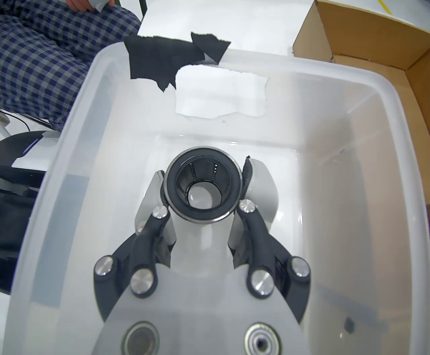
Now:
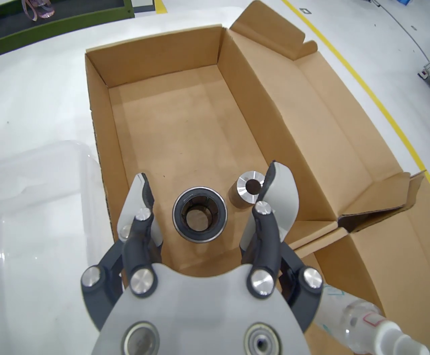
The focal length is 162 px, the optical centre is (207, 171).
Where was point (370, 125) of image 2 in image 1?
out of view
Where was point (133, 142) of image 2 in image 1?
hidden
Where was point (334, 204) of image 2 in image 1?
out of view
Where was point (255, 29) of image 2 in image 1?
out of view
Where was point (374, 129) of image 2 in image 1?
out of view
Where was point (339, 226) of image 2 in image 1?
out of view
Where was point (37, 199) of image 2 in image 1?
[213, 132]
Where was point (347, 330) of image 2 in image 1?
out of view
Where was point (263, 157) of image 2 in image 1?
out of view
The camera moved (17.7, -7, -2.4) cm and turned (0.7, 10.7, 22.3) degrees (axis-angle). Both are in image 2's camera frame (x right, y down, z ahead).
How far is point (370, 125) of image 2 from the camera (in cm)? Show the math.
Match in image 1: out of view, so can't triangulate
Estimated depth ≈ 28.9 cm
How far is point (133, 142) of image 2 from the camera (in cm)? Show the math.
Match in image 1: hidden, so can't triangulate
Estimated depth ≈ 24.3 cm
